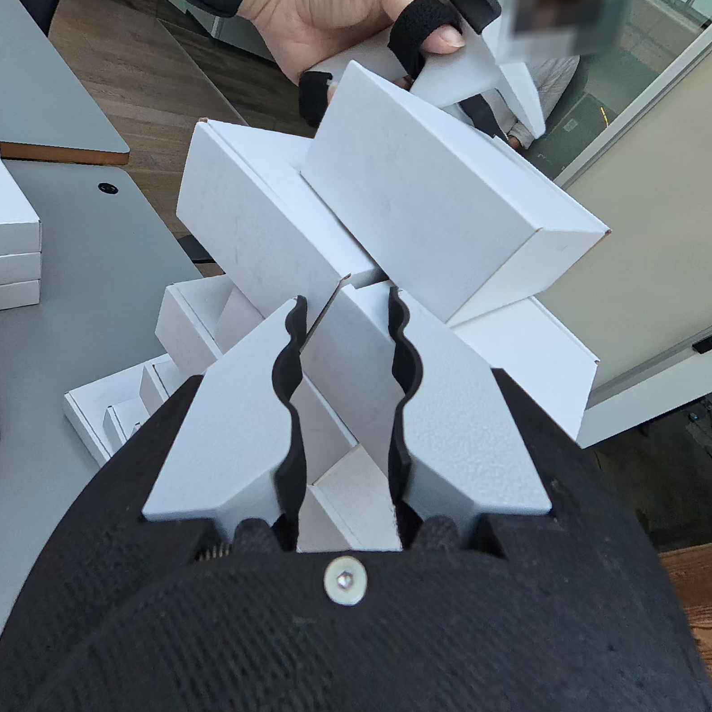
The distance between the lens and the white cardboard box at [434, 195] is 12.9 cm.
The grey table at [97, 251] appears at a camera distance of 63.9 cm.
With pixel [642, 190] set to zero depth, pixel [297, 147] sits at -142.5 cm.
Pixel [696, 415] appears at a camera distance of 399.2 cm.
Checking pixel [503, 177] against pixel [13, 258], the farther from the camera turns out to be pixel [13, 258].
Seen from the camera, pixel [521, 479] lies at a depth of 7.0 cm.
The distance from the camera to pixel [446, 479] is 6.9 cm.
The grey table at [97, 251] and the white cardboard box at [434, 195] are 72.5 cm apart.
